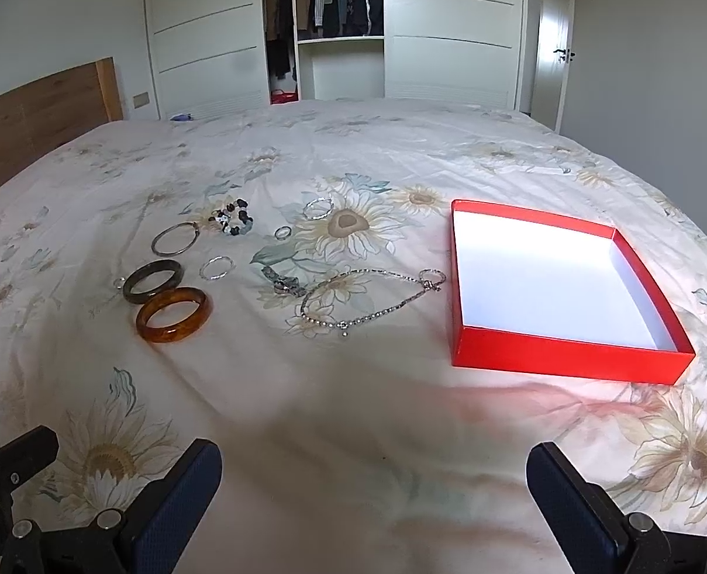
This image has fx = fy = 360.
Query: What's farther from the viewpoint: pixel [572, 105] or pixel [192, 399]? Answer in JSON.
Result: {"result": "pixel [572, 105]"}
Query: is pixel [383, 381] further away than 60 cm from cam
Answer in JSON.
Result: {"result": false}
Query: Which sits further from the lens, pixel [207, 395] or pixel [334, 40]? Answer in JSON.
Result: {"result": "pixel [334, 40]"}
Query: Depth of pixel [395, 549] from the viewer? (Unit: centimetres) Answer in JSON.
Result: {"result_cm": 15.0}
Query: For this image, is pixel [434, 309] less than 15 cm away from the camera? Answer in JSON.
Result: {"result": false}
